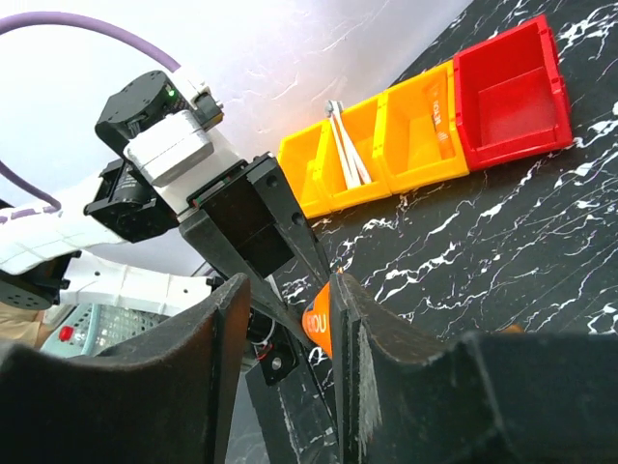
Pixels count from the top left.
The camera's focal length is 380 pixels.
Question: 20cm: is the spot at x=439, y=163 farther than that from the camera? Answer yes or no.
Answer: yes

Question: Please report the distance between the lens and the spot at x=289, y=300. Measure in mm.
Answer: The depth is 677mm.

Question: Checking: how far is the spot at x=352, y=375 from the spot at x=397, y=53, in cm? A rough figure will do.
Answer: They're about 80cm apart.

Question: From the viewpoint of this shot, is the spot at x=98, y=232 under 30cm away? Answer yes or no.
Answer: no

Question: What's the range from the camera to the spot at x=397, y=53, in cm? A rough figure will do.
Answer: It's roughly 77cm from the lens.

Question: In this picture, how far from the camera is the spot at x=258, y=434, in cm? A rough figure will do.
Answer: 59cm.

